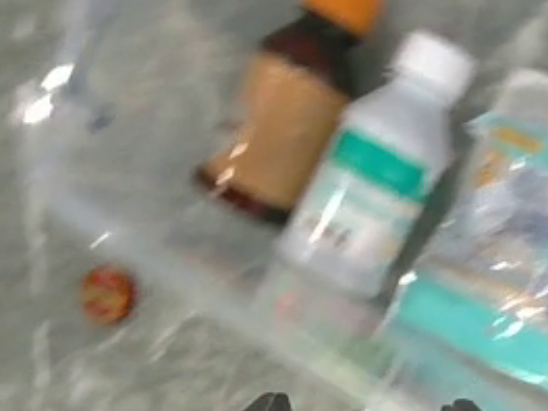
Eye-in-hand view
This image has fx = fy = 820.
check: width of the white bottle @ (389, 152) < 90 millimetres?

yes

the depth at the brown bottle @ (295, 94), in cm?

31.0 centimetres, roughly.

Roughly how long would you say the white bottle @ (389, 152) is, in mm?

Best guess, 99 millimetres.

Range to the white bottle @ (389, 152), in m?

0.303 metres or so.

